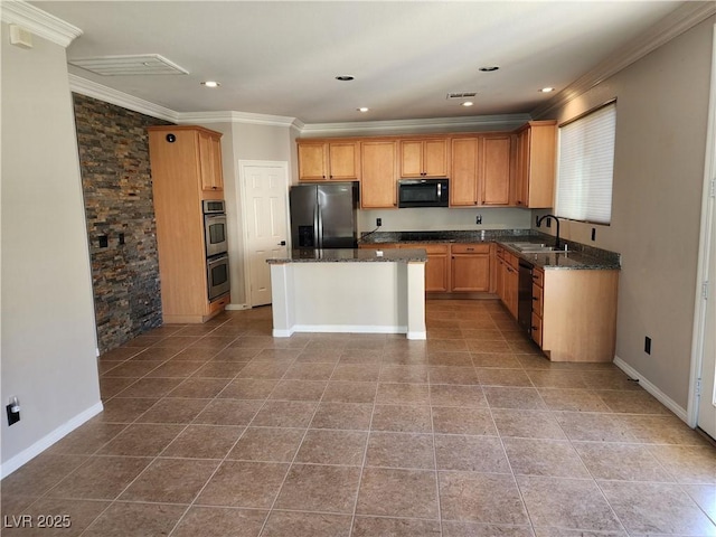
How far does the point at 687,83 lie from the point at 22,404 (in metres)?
4.52

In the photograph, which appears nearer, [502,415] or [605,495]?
[605,495]

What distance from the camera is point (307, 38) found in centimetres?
327

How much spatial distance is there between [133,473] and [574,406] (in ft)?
9.34

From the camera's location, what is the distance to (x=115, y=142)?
15.5ft

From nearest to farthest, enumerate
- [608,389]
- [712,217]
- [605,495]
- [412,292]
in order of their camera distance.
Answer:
[605,495] → [712,217] → [608,389] → [412,292]

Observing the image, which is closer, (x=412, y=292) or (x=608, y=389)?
(x=608, y=389)

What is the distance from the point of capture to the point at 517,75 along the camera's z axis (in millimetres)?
4402

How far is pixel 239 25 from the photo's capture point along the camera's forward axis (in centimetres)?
300

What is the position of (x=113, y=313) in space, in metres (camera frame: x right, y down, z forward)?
(-2.55, 0.47, 4.71)

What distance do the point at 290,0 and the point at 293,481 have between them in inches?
107

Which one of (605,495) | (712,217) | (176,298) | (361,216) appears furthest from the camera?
(361,216)

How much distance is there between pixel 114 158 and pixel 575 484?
16.2 feet

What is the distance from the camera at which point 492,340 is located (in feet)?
15.4

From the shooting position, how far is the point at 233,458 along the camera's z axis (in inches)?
103

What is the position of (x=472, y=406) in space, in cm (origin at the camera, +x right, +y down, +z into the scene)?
(81, 98, 321)

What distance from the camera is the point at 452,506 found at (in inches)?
84.9

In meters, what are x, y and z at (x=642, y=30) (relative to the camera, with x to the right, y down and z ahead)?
(2.04, -1.70, 3.22)

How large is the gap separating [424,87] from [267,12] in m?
2.43

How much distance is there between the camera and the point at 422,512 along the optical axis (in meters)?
2.11

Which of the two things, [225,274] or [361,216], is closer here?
[225,274]

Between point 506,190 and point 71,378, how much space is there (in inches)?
224

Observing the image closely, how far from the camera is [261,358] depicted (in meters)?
4.30
